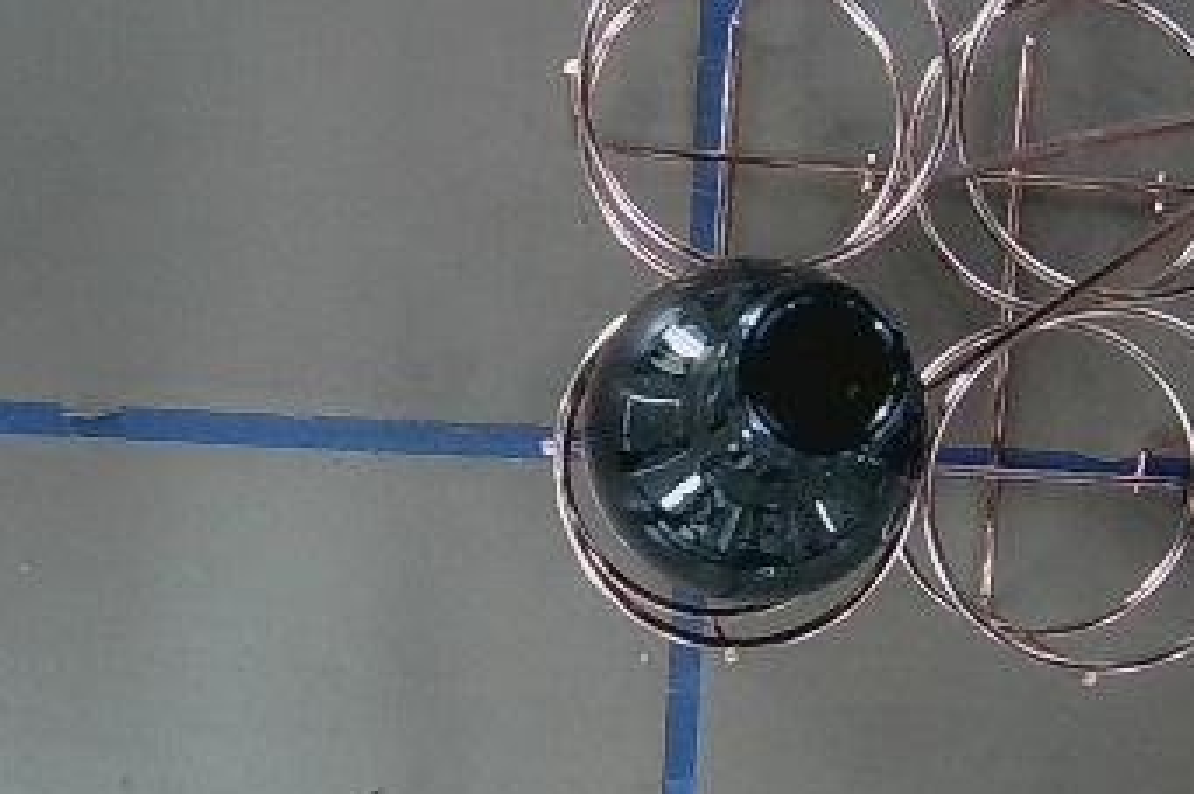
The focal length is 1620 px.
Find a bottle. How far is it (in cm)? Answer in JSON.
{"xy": [754, 393], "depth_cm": 23.5}
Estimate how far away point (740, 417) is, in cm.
24.0
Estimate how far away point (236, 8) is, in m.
0.47
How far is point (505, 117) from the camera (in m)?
0.48
